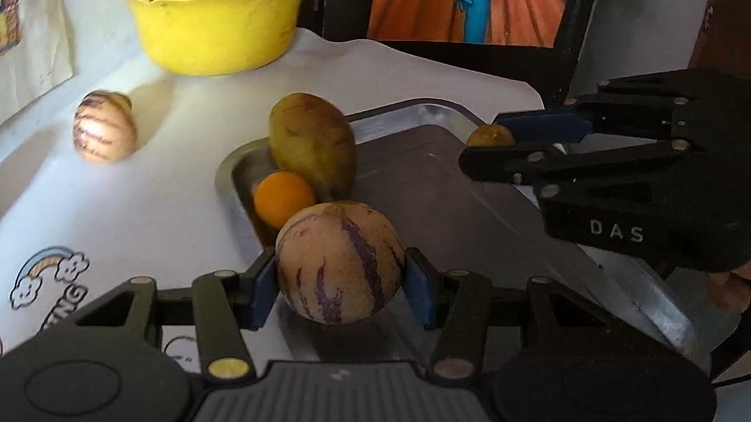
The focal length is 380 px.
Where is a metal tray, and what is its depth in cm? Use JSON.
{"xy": [485, 229], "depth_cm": 22.4}
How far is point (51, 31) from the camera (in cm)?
26.6
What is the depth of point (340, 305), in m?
0.124
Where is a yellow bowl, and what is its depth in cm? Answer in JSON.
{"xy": [229, 31], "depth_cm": 31.7}
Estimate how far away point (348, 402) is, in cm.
5.1
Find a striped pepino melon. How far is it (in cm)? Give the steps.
Pixel: (338, 252)
Endpoints: (278, 269), (403, 256)
Apparent size = √((403 − 278)² + (269 − 256)²) = 126 px
Actual size ≈ 4.5 cm
Depth = focal length × actual size ÷ apparent size = 380 × 4.5 ÷ 126 = 13.6 cm
